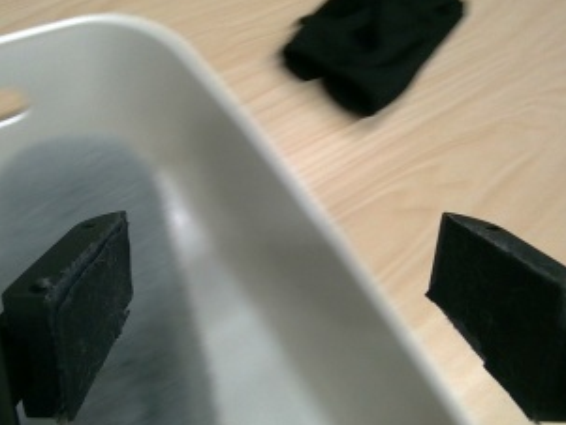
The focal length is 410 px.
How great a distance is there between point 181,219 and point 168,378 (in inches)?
3.42

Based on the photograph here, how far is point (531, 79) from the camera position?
1.199ft

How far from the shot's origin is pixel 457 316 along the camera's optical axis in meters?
0.093

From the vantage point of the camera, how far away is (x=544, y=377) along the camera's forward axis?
73mm

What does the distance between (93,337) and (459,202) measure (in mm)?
270

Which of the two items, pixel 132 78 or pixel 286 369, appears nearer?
pixel 132 78

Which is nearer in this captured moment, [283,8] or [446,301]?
[446,301]

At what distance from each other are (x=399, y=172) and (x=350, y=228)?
0.197 ft

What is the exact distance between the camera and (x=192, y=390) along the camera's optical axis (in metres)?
0.202

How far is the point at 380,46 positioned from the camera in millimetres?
310

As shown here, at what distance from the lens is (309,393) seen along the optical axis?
0.214 meters

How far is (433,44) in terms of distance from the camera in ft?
1.115

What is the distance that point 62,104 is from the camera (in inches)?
7.44

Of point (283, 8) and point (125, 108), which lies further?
point (283, 8)

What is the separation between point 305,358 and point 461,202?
159mm

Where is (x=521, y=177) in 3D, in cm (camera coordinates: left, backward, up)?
(-17.4, -31.5, 2.6)

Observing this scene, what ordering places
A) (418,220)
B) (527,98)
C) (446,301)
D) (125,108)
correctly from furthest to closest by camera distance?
1. (527,98)
2. (418,220)
3. (125,108)
4. (446,301)

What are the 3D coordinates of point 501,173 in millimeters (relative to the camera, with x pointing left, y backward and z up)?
(-158, -312, 28)

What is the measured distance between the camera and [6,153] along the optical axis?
0.624 ft

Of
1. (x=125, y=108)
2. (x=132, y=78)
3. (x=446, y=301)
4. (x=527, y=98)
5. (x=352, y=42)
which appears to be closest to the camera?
(x=446, y=301)

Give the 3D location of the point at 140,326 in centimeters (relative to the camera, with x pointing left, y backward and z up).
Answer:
(7.5, -20.7, -5.9)

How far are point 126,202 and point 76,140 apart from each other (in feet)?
0.145

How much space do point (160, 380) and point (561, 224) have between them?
0.947ft
